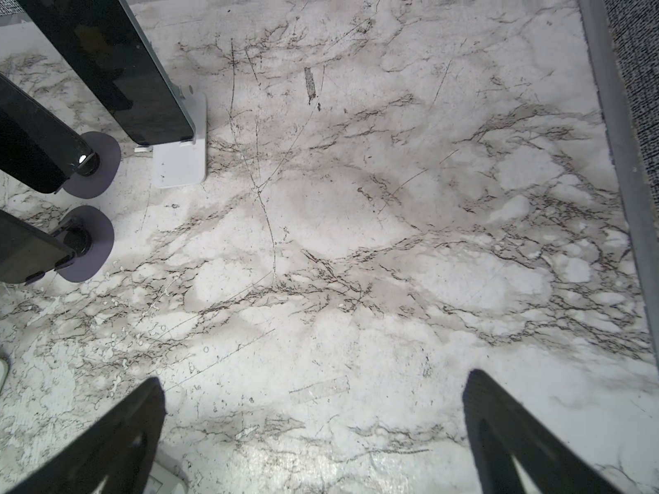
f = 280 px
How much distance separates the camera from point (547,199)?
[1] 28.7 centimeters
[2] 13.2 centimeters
1
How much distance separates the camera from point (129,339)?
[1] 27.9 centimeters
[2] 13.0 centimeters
1
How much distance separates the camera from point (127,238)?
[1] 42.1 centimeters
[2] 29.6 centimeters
2
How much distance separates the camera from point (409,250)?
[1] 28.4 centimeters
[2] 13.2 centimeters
1
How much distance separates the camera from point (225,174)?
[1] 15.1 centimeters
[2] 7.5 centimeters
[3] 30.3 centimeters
3
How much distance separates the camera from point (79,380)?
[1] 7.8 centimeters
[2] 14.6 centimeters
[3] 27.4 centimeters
3
